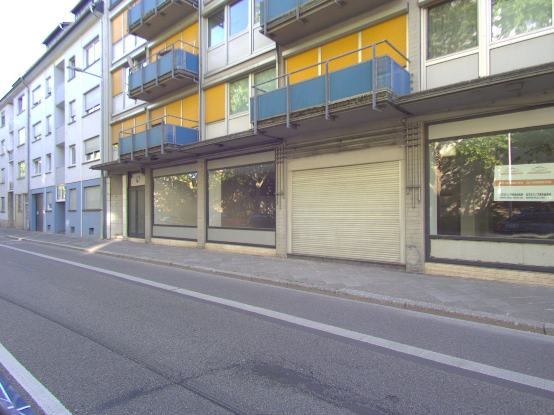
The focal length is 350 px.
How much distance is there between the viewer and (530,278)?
21.9ft

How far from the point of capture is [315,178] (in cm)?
987

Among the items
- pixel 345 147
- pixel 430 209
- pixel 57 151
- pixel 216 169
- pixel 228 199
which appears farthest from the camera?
pixel 57 151

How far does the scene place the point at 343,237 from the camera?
9.29m

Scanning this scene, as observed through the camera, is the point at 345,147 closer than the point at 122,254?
Yes

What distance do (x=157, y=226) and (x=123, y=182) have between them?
3.68 m

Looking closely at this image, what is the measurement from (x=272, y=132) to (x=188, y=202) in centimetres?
897

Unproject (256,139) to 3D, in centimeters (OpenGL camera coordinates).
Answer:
(-64, 202, -1045)

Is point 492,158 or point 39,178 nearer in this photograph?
point 492,158

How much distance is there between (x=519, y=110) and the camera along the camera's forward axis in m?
6.78

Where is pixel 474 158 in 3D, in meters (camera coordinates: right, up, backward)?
(6.67, 1.60, -11.82)

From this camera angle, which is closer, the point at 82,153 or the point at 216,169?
the point at 216,169

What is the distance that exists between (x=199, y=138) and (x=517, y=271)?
1051cm

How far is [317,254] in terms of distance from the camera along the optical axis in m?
9.79

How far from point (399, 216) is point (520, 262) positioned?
2.49m

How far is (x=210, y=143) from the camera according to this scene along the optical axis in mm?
11201

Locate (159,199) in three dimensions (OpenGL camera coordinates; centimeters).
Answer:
(-547, 39, -1597)

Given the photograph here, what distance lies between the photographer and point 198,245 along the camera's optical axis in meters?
13.1

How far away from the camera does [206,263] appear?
33.0 feet

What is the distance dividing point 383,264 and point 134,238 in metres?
12.3

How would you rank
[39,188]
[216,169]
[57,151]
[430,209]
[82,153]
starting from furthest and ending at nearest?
[39,188] → [57,151] → [82,153] → [216,169] → [430,209]

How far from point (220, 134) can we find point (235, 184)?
717 centimetres

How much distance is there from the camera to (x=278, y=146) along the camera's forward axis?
34.8 ft
